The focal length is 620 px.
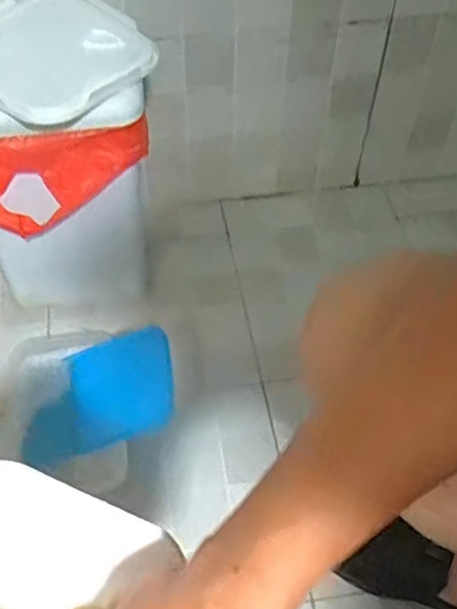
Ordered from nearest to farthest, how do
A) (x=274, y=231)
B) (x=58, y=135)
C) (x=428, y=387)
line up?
(x=428, y=387) < (x=58, y=135) < (x=274, y=231)

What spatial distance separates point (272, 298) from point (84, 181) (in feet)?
1.139

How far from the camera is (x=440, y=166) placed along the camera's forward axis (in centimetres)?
113.8

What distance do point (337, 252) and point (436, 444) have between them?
0.711m

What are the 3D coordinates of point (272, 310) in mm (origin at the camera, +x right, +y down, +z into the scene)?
(69, 11, 973)

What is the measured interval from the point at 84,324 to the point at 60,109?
35.8cm

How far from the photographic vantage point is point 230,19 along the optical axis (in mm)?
900

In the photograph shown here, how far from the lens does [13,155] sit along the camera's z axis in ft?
2.394

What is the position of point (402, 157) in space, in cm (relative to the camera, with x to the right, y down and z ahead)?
(30.5, -25.5, 112.8)

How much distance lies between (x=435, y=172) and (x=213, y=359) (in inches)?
21.55

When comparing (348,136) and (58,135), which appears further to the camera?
(348,136)

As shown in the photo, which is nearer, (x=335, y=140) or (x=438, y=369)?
(x=438, y=369)

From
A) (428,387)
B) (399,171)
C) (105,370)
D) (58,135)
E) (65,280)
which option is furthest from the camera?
(399,171)

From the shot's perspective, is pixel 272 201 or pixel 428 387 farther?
pixel 272 201

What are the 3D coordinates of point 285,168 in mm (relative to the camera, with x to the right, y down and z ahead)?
(98, -235, 1110)

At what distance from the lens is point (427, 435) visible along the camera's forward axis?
12.30 inches

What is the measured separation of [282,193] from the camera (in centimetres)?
112.5

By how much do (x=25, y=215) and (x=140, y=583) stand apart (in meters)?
0.540

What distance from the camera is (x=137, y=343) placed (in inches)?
32.36

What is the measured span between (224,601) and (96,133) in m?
0.573

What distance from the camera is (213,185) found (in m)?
1.089

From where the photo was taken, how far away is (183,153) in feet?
3.384

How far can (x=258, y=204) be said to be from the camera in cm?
109.5
